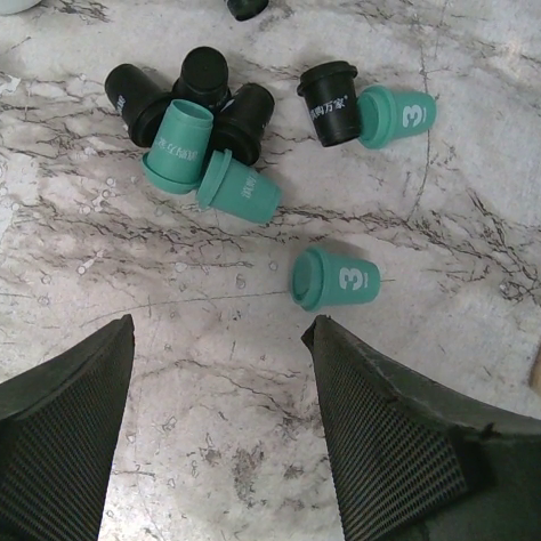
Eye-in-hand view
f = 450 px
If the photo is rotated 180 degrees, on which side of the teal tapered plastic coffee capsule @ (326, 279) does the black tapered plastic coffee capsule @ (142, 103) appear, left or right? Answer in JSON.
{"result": "right"}
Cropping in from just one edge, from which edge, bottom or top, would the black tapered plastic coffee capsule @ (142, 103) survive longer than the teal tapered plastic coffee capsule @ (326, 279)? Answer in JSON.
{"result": "bottom"}
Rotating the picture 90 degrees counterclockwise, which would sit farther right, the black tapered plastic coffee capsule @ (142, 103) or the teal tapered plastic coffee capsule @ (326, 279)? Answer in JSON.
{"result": "the teal tapered plastic coffee capsule"}
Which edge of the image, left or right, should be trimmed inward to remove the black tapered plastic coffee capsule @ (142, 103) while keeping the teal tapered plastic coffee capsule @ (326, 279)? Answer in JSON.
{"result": "left"}
